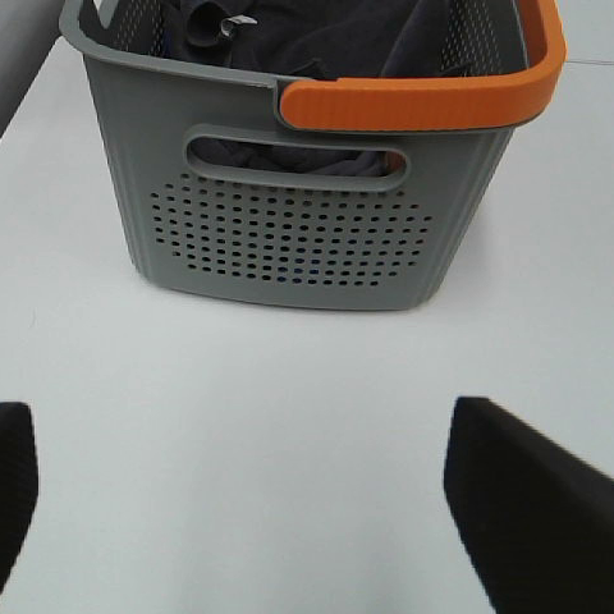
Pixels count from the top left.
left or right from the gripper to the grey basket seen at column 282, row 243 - Right
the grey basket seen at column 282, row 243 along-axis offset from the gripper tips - 273 millimetres
